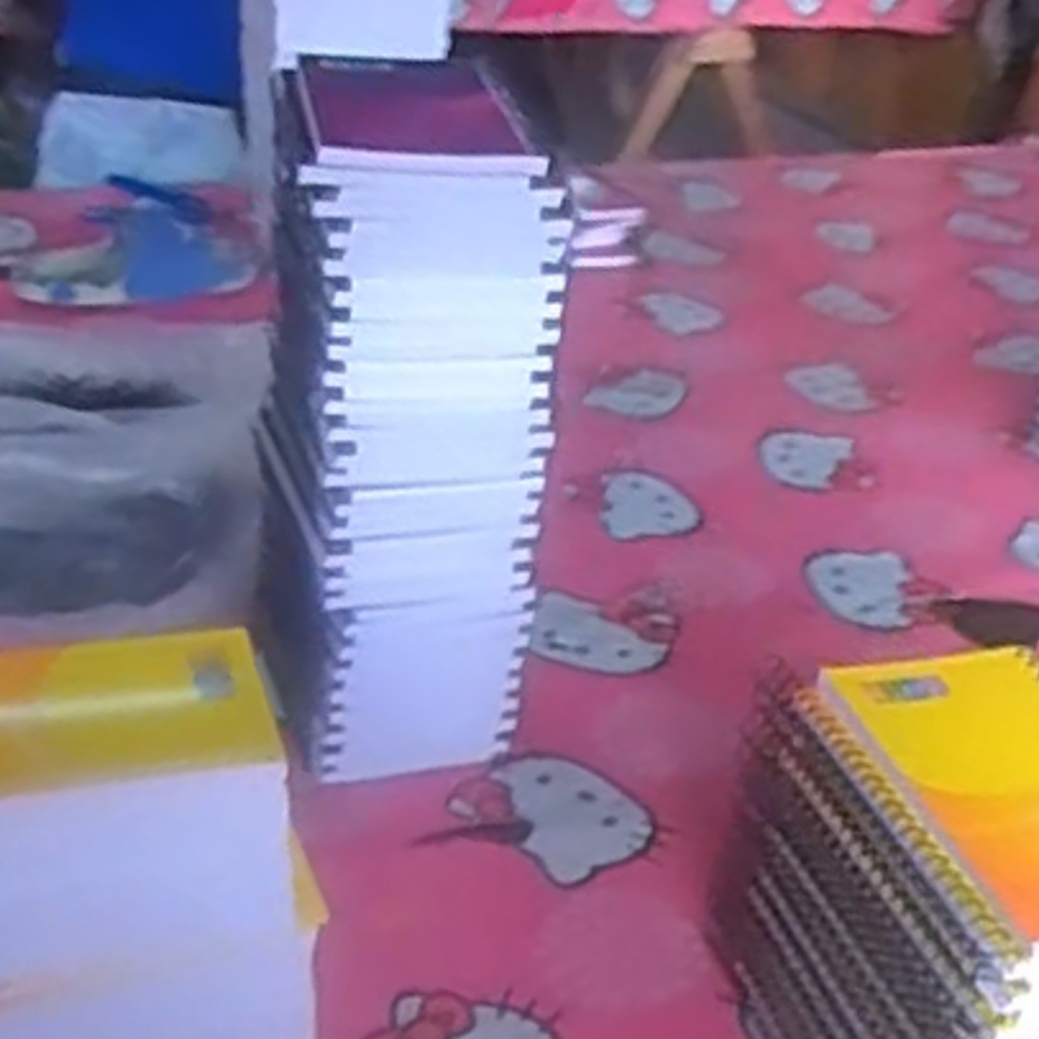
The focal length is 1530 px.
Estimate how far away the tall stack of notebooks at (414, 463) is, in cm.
65.1
